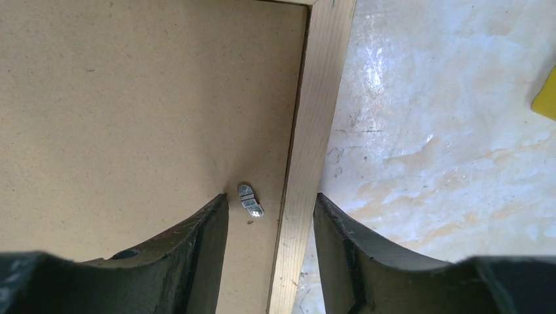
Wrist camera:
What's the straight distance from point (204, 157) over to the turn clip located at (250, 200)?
3.4 centimetres
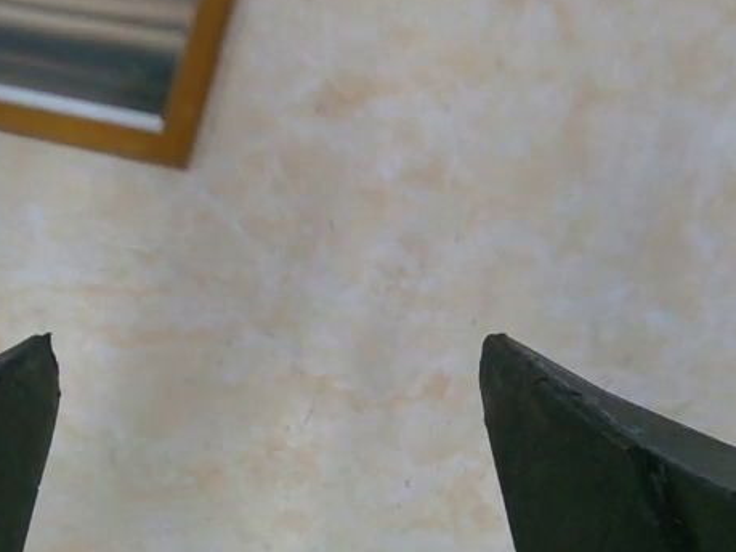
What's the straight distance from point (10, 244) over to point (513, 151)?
36.6 centimetres
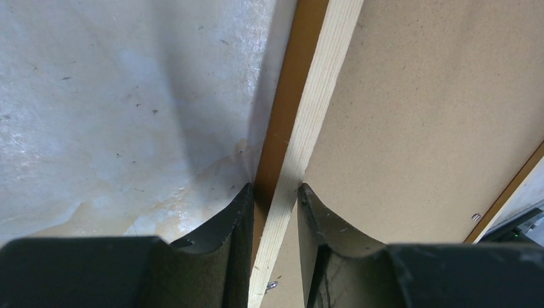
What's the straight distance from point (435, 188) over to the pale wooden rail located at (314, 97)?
20.1 centimetres
